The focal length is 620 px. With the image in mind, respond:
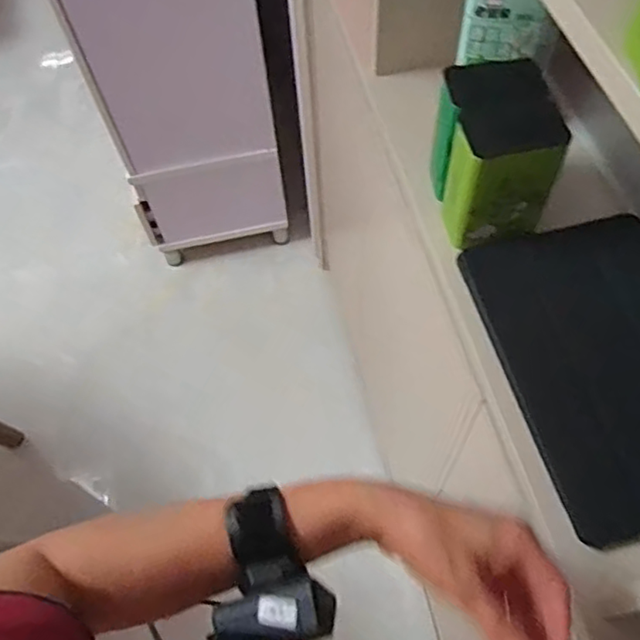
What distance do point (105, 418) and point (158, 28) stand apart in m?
0.894

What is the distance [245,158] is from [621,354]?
1127 millimetres

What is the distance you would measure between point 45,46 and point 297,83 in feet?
4.706

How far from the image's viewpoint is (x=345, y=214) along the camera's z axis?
1.575 m

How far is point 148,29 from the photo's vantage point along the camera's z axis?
119.2 centimetres

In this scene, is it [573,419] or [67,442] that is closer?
[573,419]

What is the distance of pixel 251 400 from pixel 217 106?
2.264 ft

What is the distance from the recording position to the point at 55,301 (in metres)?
1.718

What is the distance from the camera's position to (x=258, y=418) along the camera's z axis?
1.512m

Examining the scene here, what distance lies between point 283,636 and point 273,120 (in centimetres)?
128.3

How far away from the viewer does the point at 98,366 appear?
4.984ft

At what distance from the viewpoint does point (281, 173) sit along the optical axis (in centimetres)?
157.7

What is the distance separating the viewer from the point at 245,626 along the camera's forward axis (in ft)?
1.208

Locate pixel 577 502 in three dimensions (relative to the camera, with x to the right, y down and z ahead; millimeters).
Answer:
(227, 161, 547)

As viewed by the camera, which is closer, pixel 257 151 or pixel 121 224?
pixel 257 151

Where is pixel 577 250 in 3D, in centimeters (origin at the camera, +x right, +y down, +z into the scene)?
(26.2, -7.1, 63.3)

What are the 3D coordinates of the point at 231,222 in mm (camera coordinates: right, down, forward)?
(-243, -266, 1699)

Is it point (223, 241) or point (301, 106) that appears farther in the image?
point (223, 241)

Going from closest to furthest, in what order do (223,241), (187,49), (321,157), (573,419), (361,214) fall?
(573,419)
(187,49)
(321,157)
(361,214)
(223,241)

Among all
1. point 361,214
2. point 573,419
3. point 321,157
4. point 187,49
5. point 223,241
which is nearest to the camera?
point 573,419

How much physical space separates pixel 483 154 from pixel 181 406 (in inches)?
45.57

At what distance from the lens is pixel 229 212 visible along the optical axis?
166.7 centimetres

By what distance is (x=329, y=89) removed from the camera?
1261 millimetres
